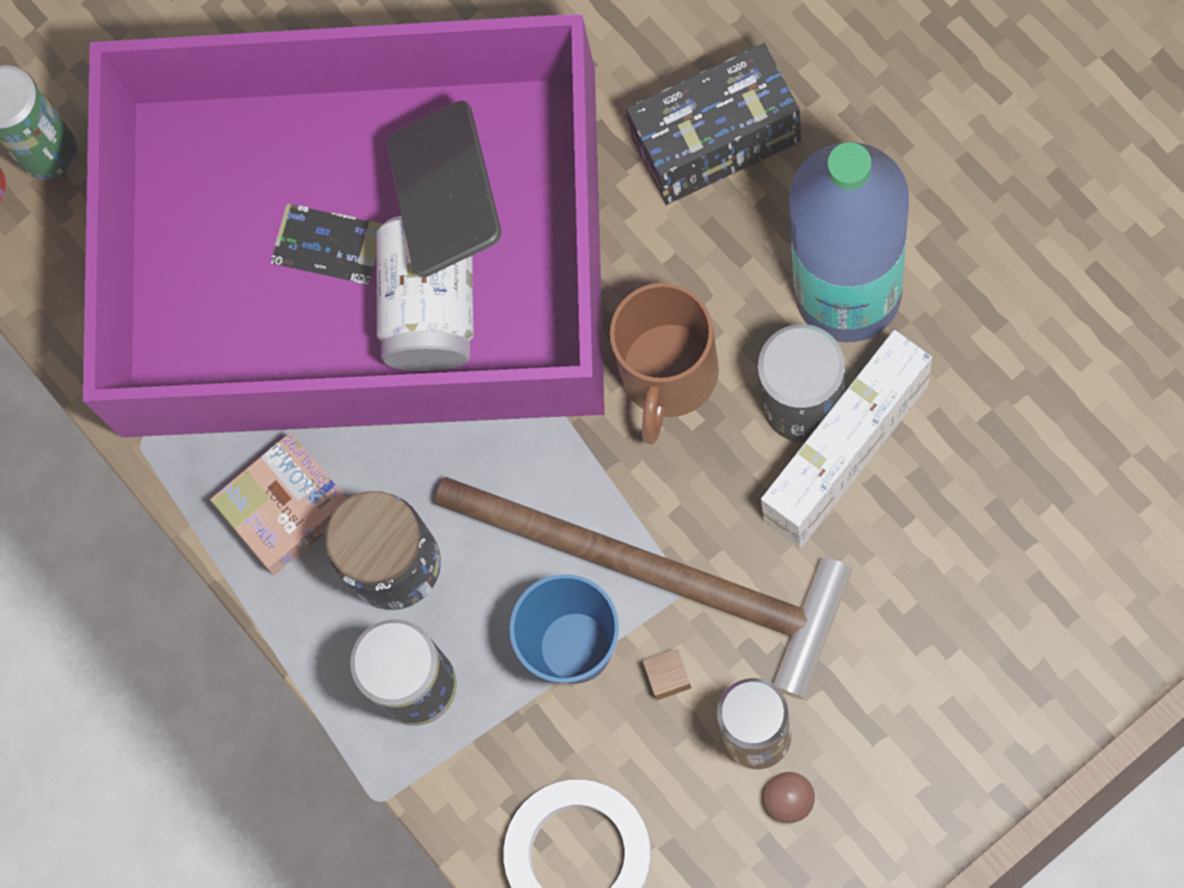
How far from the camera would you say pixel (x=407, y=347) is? 2.19 m
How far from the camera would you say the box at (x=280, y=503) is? 2.22 m
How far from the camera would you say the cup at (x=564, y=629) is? 2.20 m
